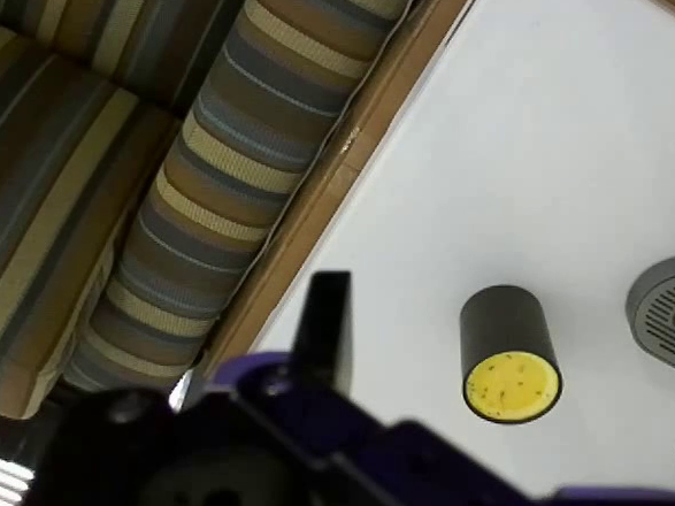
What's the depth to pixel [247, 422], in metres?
0.114 metres.
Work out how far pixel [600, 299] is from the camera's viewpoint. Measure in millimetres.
818 millimetres.
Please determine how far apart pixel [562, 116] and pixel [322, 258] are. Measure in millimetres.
263 millimetres.
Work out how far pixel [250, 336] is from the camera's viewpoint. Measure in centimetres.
90.5 centimetres.
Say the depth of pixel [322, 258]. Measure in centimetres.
81.7 centimetres.
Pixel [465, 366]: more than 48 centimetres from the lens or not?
Yes.
